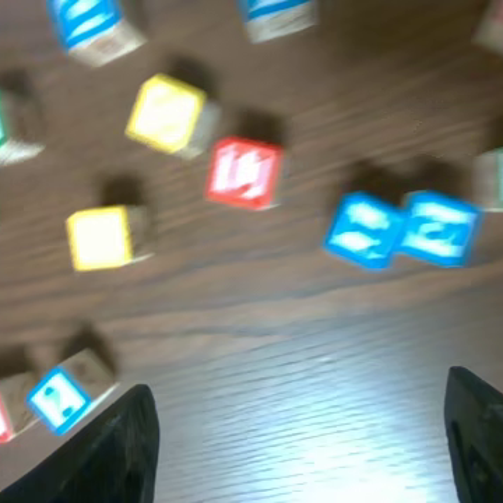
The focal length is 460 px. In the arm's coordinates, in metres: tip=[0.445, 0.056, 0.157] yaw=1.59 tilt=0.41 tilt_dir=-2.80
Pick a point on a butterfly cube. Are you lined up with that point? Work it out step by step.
Butterfly cube: at (98, 35)
Spot straight below the gripper: (328, 298)
Offset right in the image: about -0.116 m
Offset up in the image: about 0.137 m
Image right, in the arm's axes = (cos(yaw), sin(yaw)) = (cos(1.59), sin(1.59)) = (-0.019, 1.000)
Image up, in the arm's axes = (-sin(yaw), cos(yaw)) = (-1.000, -0.019)
Move = offset right * image right + offset up * image up = -0.116 * (-0.019, 1.000) + 0.137 * (-1.000, -0.019) = (-0.135, -0.119) m
New position = tip + move = (0.445, 0.056) + (-0.135, -0.119) = (0.310, -0.063) m
Length of the move = sqrt((-0.135)^2 + (-0.119)^2) = 0.180 m
Lined up (within 0.02 m)? 0.180 >= 0.02, so no
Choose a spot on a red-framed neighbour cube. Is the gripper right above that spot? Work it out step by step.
Red-framed neighbour cube: at (246, 162)
Spot straight below the gripper: (328, 298)
Offset right in the image: about -0.040 m
Offset up in the image: about 0.072 m
Image right, in the arm's axes = (cos(yaw), sin(yaw)) = (cos(1.59), sin(1.59)) = (-0.019, 1.000)
Image up, in the arm's axes = (-sin(yaw), cos(yaw)) = (-1.000, -0.019)
Move = offset right * image right + offset up * image up = -0.040 * (-0.019, 1.000) + 0.072 * (-1.000, -0.019) = (-0.071, -0.041) m
New position = tip + move = (0.445, 0.056) + (-0.071, -0.041) = (0.374, 0.015) m
Length of the move = sqrt((-0.071)^2 + (-0.041)^2) = 0.082 m
Lined up (within 0.02 m)? 0.082 >= 0.02, so no
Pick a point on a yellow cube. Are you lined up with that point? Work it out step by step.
Yellow cube: at (106, 229)
Spot straight below the gripper: (328, 298)
Offset right in the image: about -0.115 m
Offset up in the image: about 0.038 m
Image right, in the arm's axes = (cos(yaw), sin(yaw)) = (cos(1.59), sin(1.59)) = (-0.019, 1.000)
Image up, in the arm's axes = (-sin(yaw), cos(yaw)) = (-1.000, -0.019)
Move = offset right * image right + offset up * image up = -0.115 * (-0.019, 1.000) + 0.038 * (-1.000, -0.019) = (-0.036, -0.116) m
New position = tip + move = (0.445, 0.056) + (-0.036, -0.116) = (0.409, -0.060) m
Length of the move = sqrt((-0.036)^2 + (-0.116)^2) = 0.121 m
Lined up (within 0.02 m)? 0.121 >= 0.02, so no
